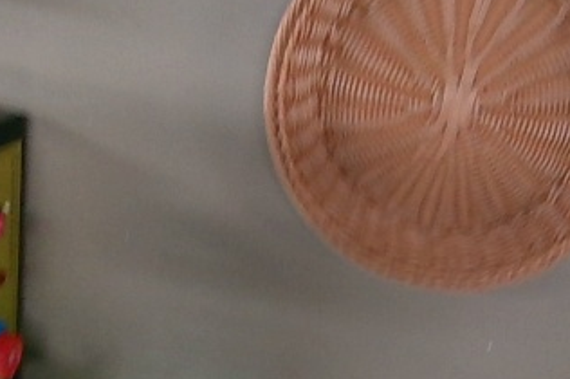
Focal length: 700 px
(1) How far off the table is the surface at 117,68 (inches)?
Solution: Roughly 0.0 inches.
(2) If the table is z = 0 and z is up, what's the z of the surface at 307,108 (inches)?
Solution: Roughly 1.0 inches.
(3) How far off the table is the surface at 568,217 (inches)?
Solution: Roughly 1.6 inches.
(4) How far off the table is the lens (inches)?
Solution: Roughly 23.1 inches.
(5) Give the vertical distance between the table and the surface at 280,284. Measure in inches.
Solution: Roughly 0.0 inches.
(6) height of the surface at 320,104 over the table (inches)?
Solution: Roughly 0.7 inches.
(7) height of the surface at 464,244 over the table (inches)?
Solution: Roughly 1.0 inches.
